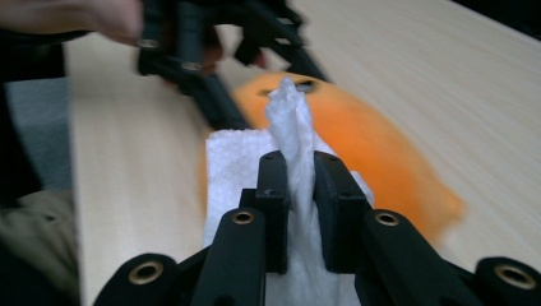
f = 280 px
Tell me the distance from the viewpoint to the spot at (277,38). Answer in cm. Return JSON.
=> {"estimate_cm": 19}
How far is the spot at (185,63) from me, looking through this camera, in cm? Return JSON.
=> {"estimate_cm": 14}
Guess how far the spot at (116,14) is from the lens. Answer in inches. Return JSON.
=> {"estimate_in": 8}
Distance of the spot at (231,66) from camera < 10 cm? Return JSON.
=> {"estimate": false}
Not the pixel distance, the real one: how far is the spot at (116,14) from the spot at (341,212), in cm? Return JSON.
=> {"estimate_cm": 21}
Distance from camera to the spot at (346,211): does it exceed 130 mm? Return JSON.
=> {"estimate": false}
